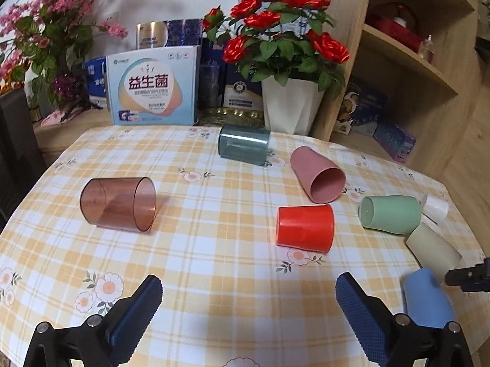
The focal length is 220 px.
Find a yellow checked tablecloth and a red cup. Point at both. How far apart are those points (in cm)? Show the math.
Yellow checked tablecloth: pixel (214, 261), depth ≈ 25.4 cm
Red cup: pixel (305, 228), depth ≈ 24.8 cm
Gap in the image plane ≈ 11.6 cm
Depth gap = 25.4 − 24.8 = 0.6 cm
Distance = √(gap in the image plane² + depth gap²) = √(11.6² + 0.6²) = 11.6 cm
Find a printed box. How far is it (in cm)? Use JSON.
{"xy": [153, 86], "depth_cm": 48.1}
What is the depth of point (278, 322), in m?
0.210
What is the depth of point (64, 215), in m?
0.257
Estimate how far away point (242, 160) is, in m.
0.411
